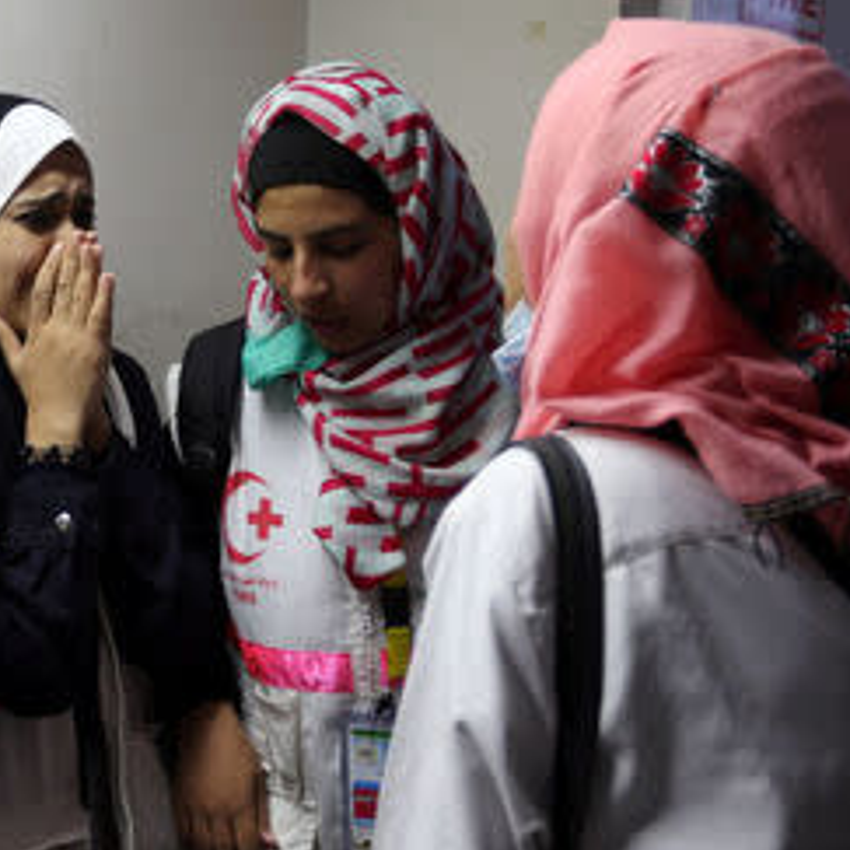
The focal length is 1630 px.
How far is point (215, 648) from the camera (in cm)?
155.4
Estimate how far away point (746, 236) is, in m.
1.046
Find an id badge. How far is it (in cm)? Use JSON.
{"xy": [365, 771], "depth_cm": 150.3}
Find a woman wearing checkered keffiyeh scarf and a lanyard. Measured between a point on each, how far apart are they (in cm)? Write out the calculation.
Woman wearing checkered keffiyeh scarf: at (337, 477), depth ≈ 152.9 cm
Lanyard: at (383, 641), depth ≈ 150.9 cm
Gap across the image ≈ 15.7 cm
Depth gap = 152.9 − 150.9 = 2.0 cm
Straight-line distance = √(gap across the image² + depth gap²) = √(15.7² + 2.0²) = 15.8 cm
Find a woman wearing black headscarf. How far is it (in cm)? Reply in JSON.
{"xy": [50, 515], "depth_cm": 139.8}
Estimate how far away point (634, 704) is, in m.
1.036
